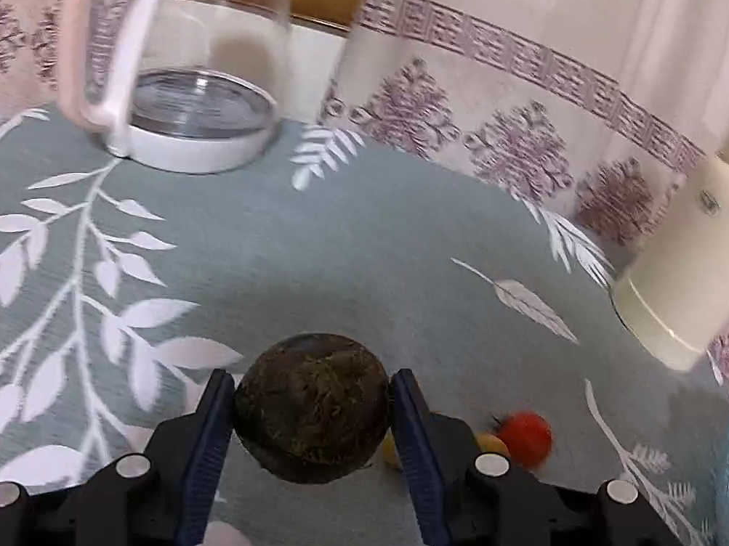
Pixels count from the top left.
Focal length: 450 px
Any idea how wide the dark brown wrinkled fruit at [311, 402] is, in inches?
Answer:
Best guess: 1.6 in.
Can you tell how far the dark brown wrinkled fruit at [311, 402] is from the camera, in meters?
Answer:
About 0.108 m.
